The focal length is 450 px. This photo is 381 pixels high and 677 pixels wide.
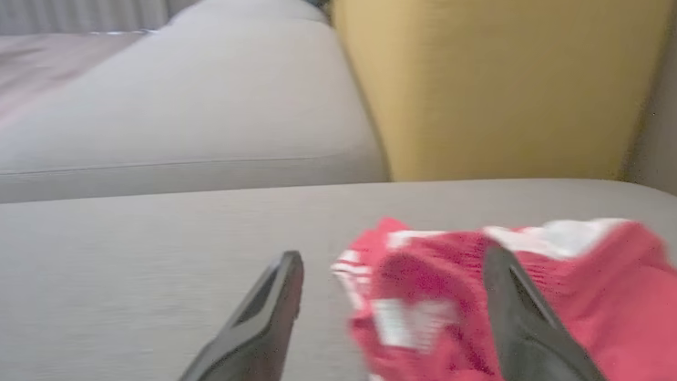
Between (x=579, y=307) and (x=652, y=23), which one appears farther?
(x=652, y=23)

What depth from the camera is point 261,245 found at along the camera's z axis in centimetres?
32.8

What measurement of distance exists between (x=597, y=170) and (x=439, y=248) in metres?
0.477

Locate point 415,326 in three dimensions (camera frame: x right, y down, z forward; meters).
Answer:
(0.030, 0.054, 0.171)

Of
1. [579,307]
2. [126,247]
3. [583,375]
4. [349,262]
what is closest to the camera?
[583,375]

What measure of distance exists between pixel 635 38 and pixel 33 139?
75.4cm

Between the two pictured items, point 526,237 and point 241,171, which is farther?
point 241,171

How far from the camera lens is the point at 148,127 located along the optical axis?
641 millimetres

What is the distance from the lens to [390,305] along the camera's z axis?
168 millimetres

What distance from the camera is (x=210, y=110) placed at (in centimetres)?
67.6

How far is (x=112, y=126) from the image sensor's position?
64.7 cm

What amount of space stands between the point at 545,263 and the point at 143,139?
0.564 metres

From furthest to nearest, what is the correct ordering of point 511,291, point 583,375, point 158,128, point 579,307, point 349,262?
point 158,128
point 349,262
point 579,307
point 511,291
point 583,375

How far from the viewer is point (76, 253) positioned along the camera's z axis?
33.2cm

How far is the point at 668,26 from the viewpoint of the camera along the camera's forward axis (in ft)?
1.643

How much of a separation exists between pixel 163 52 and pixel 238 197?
0.740 metres

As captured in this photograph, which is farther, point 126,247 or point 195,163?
point 195,163

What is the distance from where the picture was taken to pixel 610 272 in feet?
0.594

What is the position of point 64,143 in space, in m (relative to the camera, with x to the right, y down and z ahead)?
(-0.351, -0.059, 0.618)

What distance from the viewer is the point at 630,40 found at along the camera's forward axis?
487mm

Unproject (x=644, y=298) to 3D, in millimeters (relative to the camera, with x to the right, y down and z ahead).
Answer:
(134, 47, 180)

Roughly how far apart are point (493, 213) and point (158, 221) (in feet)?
0.900

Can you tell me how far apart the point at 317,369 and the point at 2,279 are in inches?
8.90
